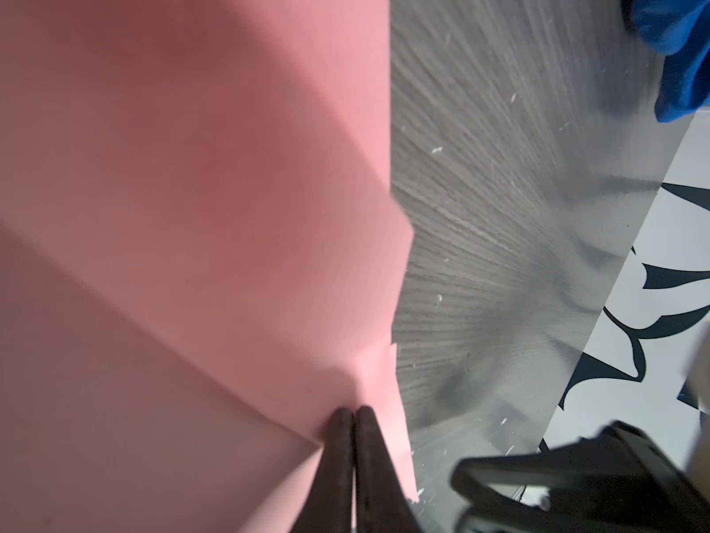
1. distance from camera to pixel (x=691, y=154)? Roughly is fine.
About 21 in
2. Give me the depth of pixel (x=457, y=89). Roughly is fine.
About 3 in
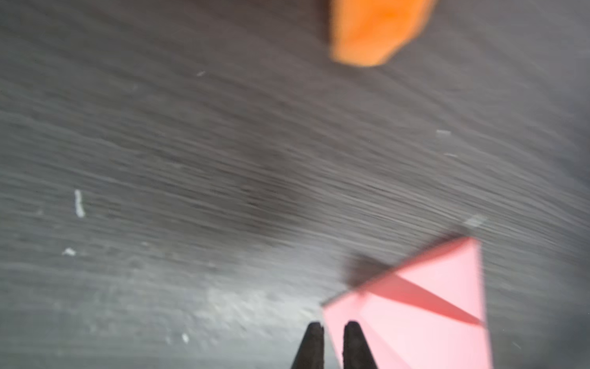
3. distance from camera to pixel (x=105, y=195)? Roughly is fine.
About 4 in
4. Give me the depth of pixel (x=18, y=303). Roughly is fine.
About 4 in
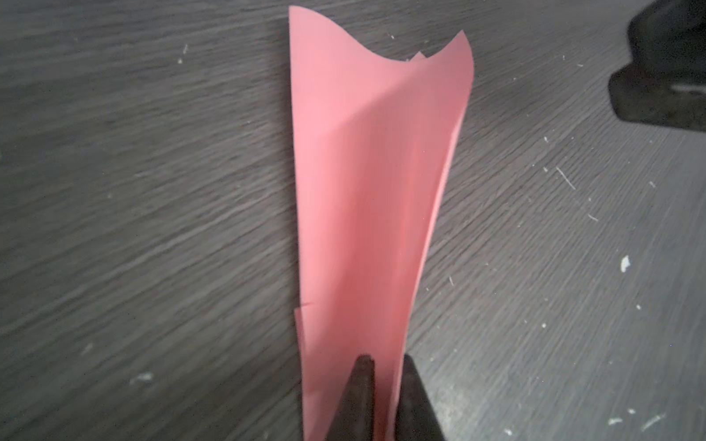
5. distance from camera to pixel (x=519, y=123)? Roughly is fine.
About 6 in
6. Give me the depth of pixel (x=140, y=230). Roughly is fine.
About 4 in
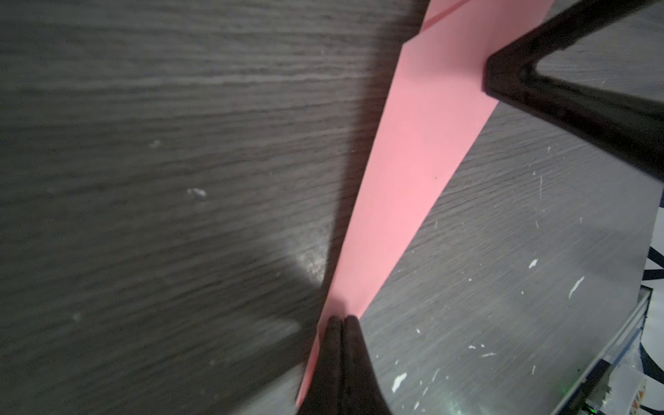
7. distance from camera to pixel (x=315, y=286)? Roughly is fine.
About 4 in
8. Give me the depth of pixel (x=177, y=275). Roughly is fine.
About 3 in
